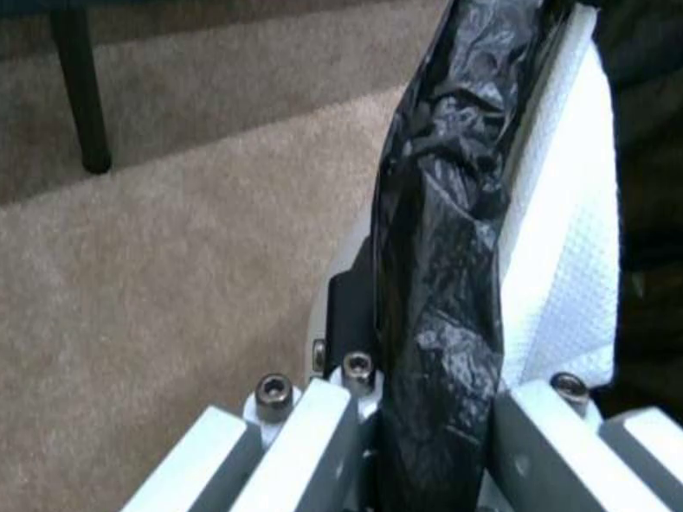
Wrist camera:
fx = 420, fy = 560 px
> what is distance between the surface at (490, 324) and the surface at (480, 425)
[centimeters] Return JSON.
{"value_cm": 1.6}
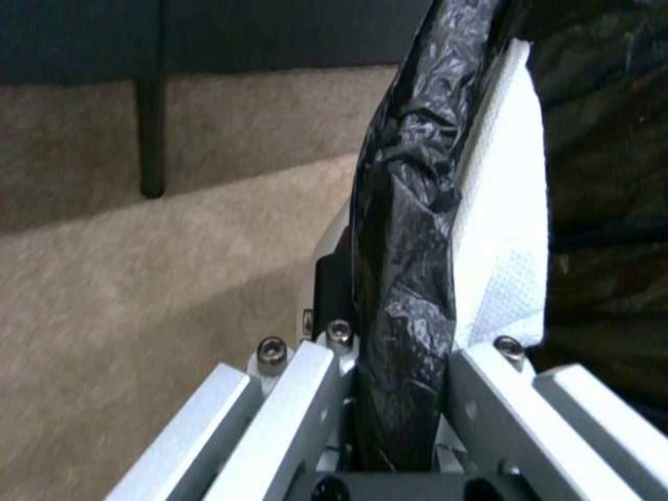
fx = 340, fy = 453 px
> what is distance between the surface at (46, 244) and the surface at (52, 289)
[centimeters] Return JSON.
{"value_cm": 3.8}
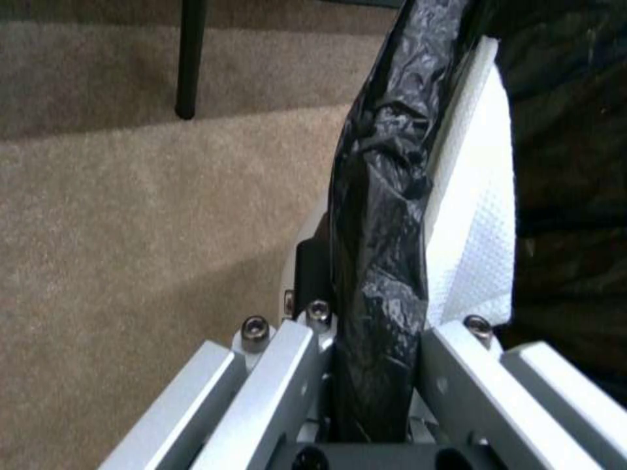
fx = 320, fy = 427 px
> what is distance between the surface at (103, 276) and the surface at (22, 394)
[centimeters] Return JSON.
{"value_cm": 10.9}
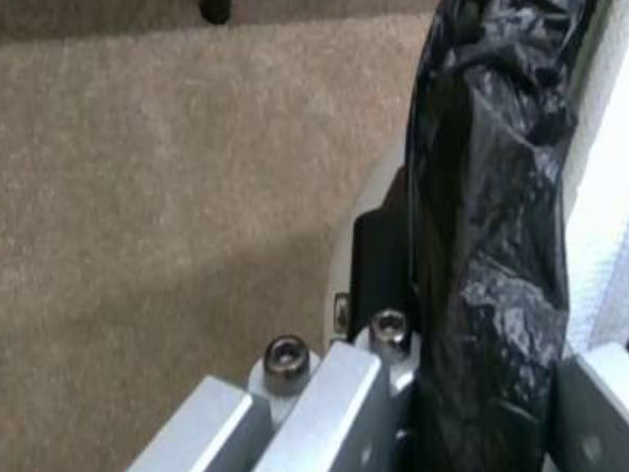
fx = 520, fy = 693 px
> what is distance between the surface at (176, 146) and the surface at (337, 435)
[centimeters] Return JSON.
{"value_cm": 40.0}
